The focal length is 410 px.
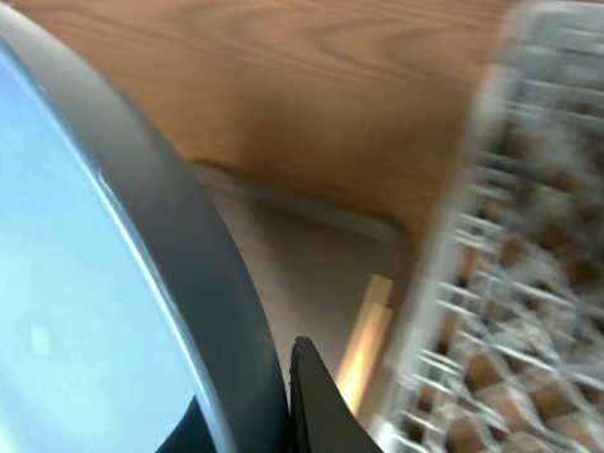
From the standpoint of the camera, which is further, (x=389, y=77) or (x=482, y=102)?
(x=389, y=77)

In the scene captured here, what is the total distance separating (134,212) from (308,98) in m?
0.440

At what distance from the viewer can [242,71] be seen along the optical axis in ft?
1.653

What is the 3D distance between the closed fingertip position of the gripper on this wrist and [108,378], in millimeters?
59

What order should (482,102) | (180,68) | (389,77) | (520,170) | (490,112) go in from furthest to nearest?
1. (180,68)
2. (389,77)
3. (482,102)
4. (520,170)
5. (490,112)

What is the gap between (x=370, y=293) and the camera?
15.33 inches

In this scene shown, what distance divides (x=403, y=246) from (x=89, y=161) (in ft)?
1.191

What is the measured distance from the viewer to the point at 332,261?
16.00 inches

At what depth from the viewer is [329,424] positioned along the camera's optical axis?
6.3 centimetres

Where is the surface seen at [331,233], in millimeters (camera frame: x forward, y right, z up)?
(415, 29, -7)

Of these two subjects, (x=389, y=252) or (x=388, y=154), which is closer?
(x=389, y=252)

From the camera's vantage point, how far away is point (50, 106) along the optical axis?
57 millimetres

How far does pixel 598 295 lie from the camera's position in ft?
1.153

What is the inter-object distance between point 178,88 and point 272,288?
11.48 inches

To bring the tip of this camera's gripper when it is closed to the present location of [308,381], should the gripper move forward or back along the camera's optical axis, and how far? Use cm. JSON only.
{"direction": "back", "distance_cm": 1.9}

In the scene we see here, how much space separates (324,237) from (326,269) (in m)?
0.034

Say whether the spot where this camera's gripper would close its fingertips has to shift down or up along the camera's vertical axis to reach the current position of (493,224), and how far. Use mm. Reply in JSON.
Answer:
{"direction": "up", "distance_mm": 36}

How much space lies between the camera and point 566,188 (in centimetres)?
38.3

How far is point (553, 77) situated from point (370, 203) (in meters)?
0.203

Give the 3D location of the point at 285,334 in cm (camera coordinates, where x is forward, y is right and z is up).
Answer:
(39.2, -1.7, -10.3)

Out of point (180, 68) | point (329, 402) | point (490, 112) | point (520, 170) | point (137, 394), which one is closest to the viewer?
point (329, 402)

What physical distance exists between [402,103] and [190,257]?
1.403ft

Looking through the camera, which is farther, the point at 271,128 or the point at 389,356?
the point at 271,128

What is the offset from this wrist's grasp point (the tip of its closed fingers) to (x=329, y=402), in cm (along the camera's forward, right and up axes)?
(-2.6, 1.2, 0.5)

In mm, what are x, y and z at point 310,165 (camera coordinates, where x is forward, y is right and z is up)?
(447, 8, 66)

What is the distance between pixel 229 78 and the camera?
503mm

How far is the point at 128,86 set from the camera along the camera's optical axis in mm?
528
